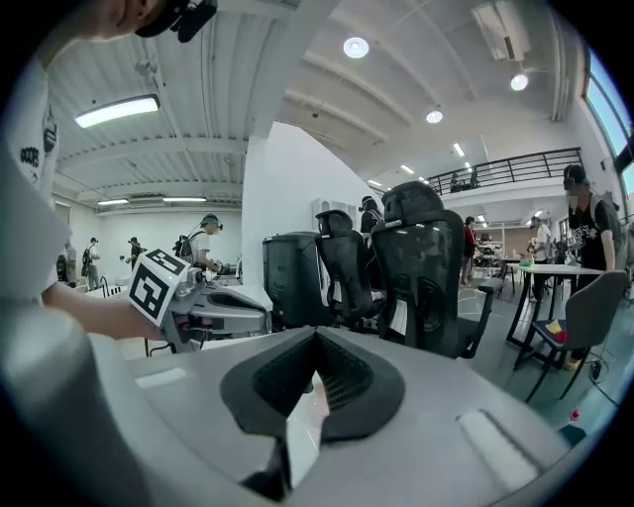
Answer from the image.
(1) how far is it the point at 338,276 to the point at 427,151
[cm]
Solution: Around 584.5cm, point to point.
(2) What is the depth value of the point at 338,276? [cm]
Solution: Depth: 111.1cm.
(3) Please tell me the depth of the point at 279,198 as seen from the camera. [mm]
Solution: Roughly 2376mm.
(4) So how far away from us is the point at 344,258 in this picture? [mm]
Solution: Close to 1021mm.
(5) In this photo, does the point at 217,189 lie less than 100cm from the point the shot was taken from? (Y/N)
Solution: N
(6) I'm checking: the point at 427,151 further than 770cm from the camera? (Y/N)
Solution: N
